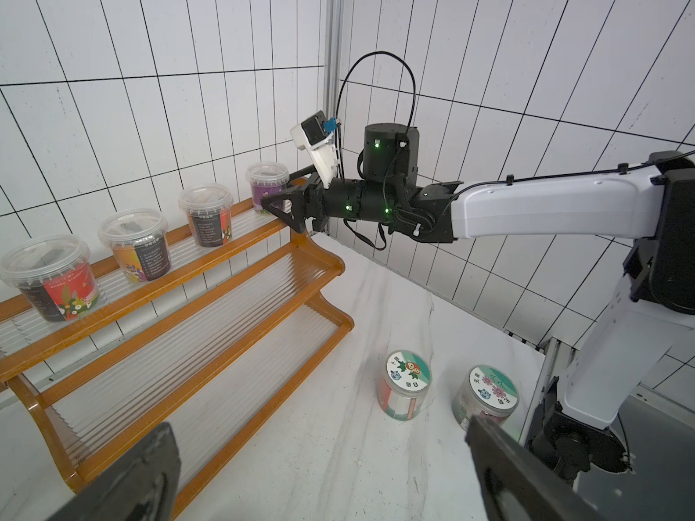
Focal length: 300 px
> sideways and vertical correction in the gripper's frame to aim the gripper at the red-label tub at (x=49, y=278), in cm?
24.9 cm to the left, 4.6 cm down
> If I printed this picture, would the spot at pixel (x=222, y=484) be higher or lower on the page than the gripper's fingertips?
lower
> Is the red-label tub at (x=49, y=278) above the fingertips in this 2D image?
yes
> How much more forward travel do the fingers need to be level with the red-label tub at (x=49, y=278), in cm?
around 17.7 cm
